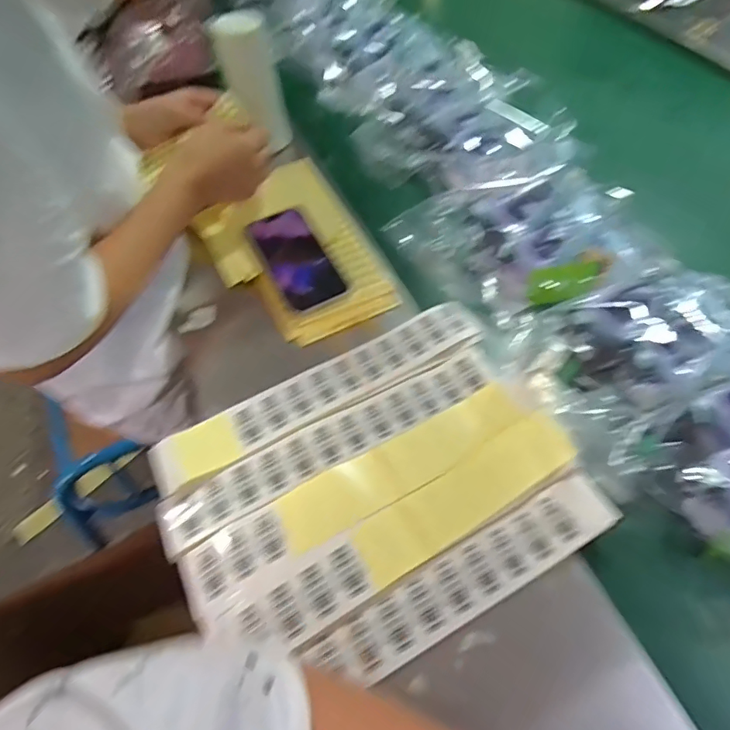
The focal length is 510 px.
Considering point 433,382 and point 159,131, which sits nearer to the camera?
point 433,382

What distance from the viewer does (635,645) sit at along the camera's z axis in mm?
366

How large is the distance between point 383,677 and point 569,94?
0.998 m

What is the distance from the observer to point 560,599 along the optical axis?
0.388 metres

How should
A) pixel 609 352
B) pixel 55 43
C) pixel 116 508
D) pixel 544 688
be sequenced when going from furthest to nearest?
1. pixel 116 508
2. pixel 55 43
3. pixel 609 352
4. pixel 544 688

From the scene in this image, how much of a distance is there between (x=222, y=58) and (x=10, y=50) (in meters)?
0.239

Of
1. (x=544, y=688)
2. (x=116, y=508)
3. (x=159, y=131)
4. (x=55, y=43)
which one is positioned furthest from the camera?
(x=116, y=508)

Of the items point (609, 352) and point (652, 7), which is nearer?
point (609, 352)

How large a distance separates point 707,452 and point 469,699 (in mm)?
261

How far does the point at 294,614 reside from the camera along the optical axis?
39.6 cm

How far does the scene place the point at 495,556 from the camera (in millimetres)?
409

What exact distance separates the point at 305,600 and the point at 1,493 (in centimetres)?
116.8

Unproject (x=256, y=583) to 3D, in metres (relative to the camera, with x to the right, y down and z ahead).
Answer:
(-0.081, 0.167, 0.417)

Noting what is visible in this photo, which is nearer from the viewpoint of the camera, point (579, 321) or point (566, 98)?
point (579, 321)

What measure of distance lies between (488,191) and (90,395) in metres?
0.521

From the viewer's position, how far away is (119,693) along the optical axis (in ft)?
0.848

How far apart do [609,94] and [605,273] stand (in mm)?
615

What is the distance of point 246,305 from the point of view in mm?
720

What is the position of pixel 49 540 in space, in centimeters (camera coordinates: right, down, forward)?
(-67.1, 37.4, 121.4)

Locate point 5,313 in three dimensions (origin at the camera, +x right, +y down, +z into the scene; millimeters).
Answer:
(-303, -46, 470)

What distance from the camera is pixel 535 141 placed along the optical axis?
2.236 feet

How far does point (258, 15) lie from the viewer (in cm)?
64.5

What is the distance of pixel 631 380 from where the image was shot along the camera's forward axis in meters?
0.468
